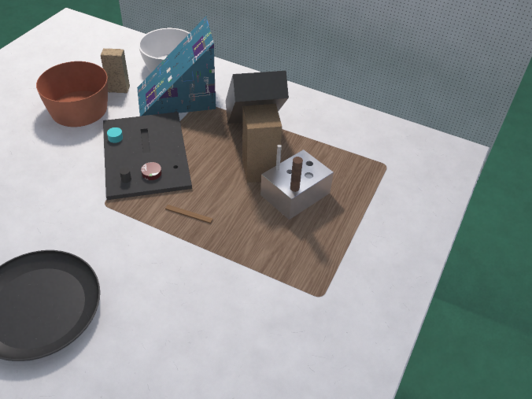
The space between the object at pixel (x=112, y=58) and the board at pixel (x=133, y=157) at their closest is 9.3 cm.
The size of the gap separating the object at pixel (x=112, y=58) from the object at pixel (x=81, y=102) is 0.8 cm.
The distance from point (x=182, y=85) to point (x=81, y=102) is 19.5 cm.
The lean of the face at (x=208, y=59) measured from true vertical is 0 deg.
